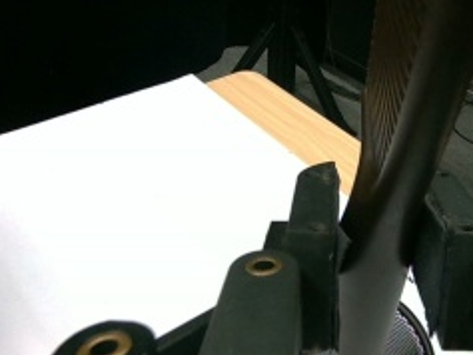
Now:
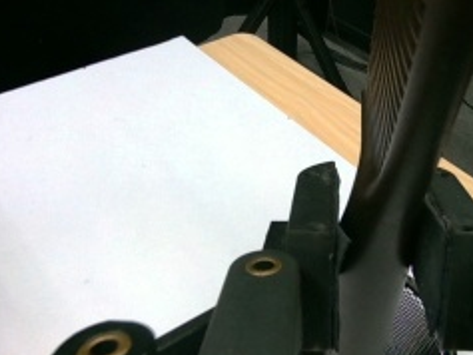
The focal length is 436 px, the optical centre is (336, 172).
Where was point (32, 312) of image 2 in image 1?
[56, 330]
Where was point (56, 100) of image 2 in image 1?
[76, 134]
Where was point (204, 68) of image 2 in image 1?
[210, 104]
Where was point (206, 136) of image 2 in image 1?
[214, 169]
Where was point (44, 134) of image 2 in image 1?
[65, 165]
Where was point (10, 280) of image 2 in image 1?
[36, 300]
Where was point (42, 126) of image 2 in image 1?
[63, 158]
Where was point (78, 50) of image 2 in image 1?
[86, 80]
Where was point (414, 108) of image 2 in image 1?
on the gripper
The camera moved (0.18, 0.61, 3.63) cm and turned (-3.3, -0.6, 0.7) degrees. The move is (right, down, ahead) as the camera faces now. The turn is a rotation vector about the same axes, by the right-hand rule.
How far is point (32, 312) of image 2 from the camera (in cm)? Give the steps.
In image 1: (56, 330)
Lens distortion: small
Without the rotation = (56, 330) rotated by (3.3, 0.6, -0.7) degrees = (69, 304)
Disparity in x = 69 - 32 = 37 px
Pixels from centre = 69 - 336 = -267 px
Depth = (focal length * move right - pixels from centre * move ahead) / disparity = (436 * 0.18 - (-267) * 3.63) / 37 = (78.48 - (-969.21)) / 37 = 1047.69 / 37 = 28.3 cm
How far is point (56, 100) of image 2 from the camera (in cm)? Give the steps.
In image 1: (76, 134)
Lens distortion: small
Without the rotation = (76, 134) rotated by (3.3, 0.6, -0.7) degrees = (80, 112)
Disparity in x = 80 - 56 = 24 px
Pixels from centre = 80 - 336 = -256 px
Depth = (focal length * move right - pixels from centre * move ahead) / disparity = (436 * 0.18 - (-256) * 3.63) / 24 = (78.48 - (-929.28)) / 24 = 1007.76 / 24 = 42.0 cm
